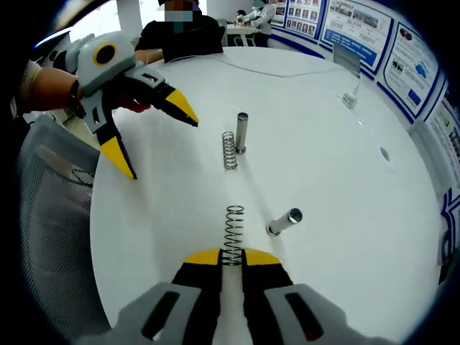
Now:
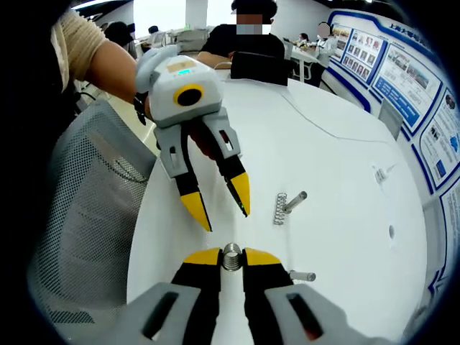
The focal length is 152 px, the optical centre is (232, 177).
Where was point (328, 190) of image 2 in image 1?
[289, 120]
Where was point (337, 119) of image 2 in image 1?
[283, 64]
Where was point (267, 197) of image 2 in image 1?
[212, 144]
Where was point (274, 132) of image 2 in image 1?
[211, 88]
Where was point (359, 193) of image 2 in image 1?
[330, 119]
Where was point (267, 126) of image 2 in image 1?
[203, 85]
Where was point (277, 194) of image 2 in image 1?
[223, 137]
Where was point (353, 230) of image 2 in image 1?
[338, 156]
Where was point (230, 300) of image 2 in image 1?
hidden
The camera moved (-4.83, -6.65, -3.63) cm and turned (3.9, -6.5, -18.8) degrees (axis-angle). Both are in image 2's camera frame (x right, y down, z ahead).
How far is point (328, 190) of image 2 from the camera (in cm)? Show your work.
Match in image 1: (289, 120)
Lens distortion: too large to triangulate
Depth ~ 26.1 cm
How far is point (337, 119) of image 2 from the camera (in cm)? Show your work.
Match in image 1: (283, 64)
Lens distortion: too large to triangulate
Depth ~ 42.1 cm
